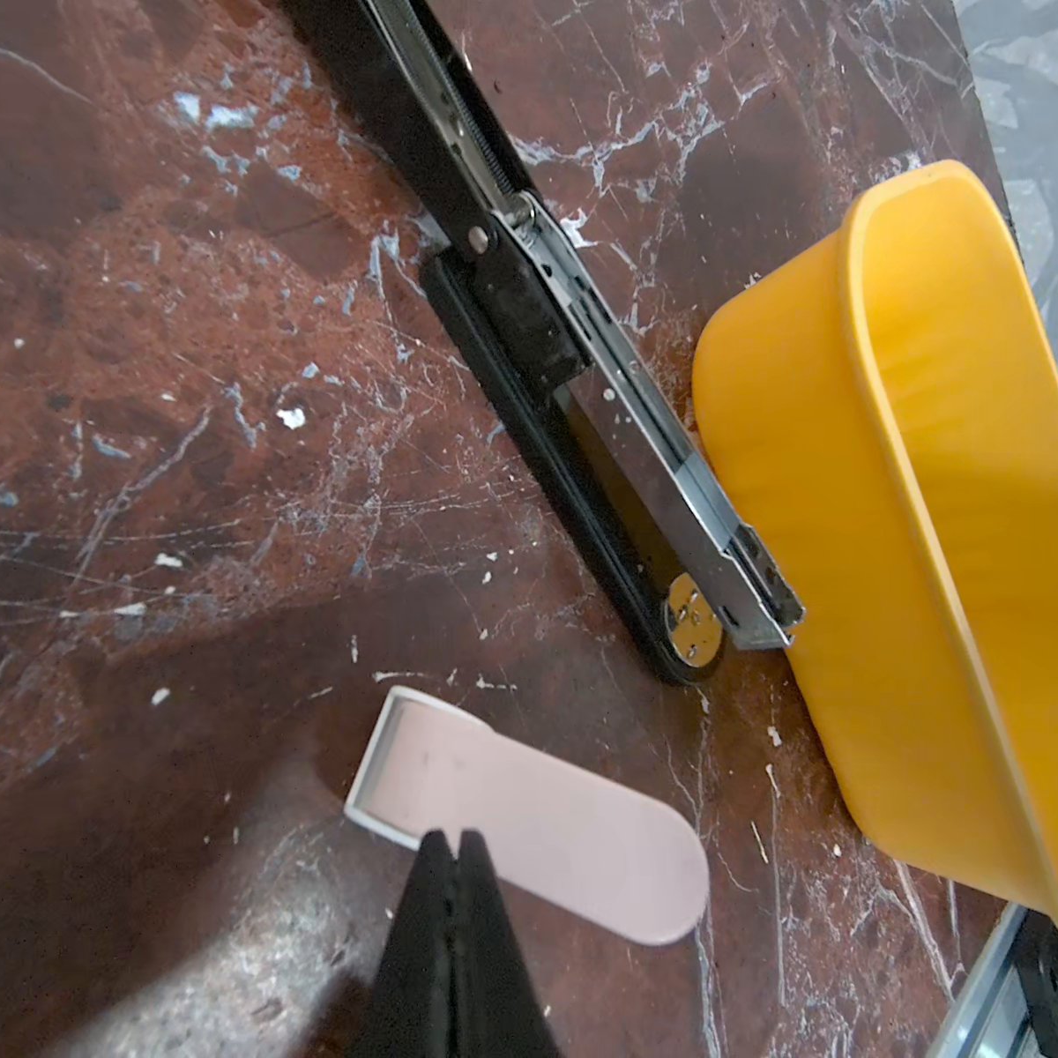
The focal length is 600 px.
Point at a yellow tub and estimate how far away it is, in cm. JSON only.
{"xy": [894, 450], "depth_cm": 16.2}
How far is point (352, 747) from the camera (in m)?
0.14
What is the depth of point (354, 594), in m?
0.15
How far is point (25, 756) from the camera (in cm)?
10.9
